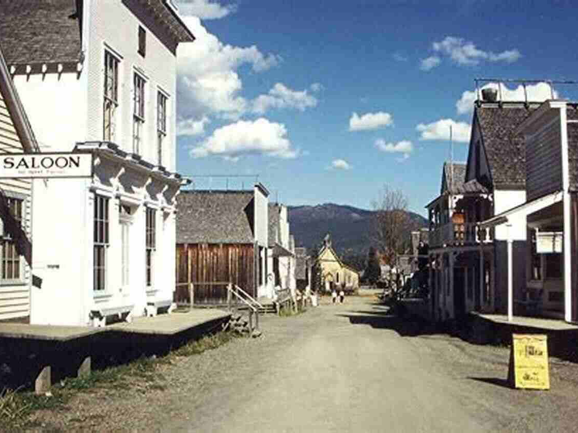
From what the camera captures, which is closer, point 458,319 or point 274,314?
point 458,319

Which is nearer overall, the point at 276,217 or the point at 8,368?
the point at 8,368

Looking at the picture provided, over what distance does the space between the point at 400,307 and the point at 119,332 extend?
3249 cm

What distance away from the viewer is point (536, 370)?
14190mm

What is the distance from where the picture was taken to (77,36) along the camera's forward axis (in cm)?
1645

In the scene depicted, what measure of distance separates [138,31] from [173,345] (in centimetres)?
802

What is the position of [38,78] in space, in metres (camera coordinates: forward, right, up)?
(16.37, -5.11, 2.81)

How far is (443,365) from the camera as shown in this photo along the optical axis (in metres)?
18.4

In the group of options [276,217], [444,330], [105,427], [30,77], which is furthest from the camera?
[276,217]

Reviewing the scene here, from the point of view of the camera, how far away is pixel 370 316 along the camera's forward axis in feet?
145

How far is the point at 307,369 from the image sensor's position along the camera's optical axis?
17.3m

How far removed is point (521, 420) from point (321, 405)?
9.75 ft

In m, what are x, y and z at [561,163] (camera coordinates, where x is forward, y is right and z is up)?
(21.74, 7.45, 1.44)

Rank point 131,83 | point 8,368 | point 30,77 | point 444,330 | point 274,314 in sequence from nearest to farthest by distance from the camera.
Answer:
point 8,368
point 30,77
point 131,83
point 444,330
point 274,314

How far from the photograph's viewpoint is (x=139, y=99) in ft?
66.5

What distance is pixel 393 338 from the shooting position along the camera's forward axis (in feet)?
88.0

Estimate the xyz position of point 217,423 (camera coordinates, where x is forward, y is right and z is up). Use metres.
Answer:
(10.78, -0.96, -2.80)

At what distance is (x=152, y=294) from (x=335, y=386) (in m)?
8.82

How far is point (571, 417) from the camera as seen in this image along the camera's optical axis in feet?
37.8

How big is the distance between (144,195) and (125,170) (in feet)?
6.95

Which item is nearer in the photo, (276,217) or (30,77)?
(30,77)

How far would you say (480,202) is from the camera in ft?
108

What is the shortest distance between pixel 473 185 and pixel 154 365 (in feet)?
60.2
